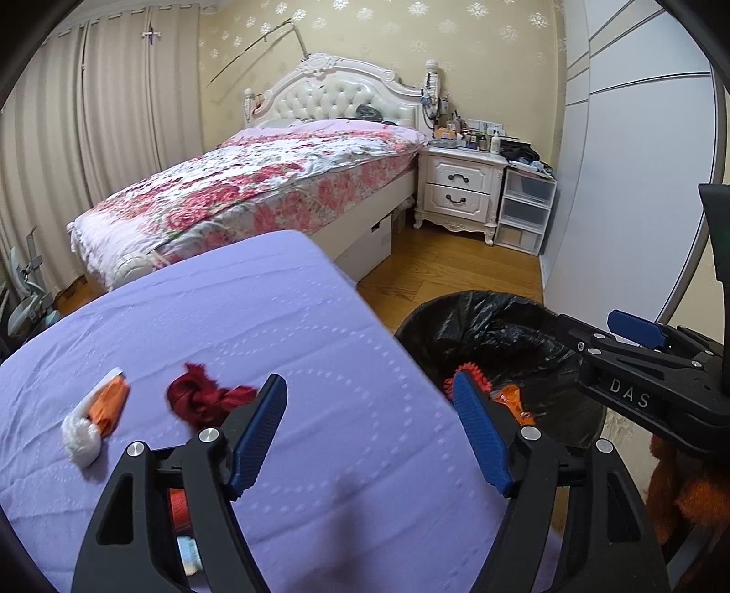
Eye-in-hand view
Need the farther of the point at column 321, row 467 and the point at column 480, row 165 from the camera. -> the point at column 480, row 165
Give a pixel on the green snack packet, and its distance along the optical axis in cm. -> not in frame
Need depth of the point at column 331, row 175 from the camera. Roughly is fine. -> about 86 cm
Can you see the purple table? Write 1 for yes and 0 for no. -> 1
